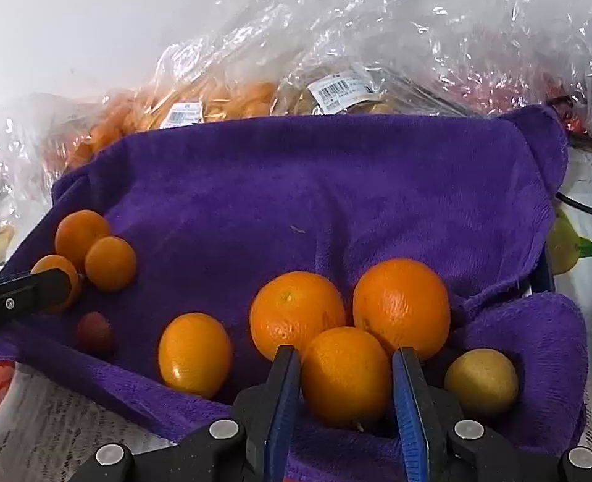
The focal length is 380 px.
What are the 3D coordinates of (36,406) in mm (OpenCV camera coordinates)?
(-159, 93, 173)

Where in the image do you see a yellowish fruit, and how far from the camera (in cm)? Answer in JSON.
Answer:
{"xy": [481, 379], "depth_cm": 11.2}

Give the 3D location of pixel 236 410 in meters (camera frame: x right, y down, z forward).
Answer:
(-0.015, 0.041, 0.087)

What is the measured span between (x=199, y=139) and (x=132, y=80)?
0.244 m

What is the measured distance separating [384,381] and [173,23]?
43.6 cm

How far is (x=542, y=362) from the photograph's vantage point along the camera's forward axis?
10.5cm

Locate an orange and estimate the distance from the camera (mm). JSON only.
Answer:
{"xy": [347, 374], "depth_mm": 111}

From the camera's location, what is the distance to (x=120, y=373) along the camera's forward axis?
13.3 centimetres

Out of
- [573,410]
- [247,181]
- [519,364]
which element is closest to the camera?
[573,410]

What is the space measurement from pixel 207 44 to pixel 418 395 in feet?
1.278

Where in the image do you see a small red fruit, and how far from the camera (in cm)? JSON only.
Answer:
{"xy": [94, 330], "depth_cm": 17.4}

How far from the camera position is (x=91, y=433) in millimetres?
155

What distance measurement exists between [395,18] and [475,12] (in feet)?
0.238

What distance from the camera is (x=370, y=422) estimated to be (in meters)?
0.110

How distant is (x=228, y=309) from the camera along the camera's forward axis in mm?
188

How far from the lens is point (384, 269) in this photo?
0.139m

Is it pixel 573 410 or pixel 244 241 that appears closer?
pixel 573 410

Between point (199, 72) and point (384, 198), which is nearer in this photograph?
point (384, 198)

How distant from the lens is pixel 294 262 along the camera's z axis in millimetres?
201

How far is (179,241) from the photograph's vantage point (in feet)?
0.785
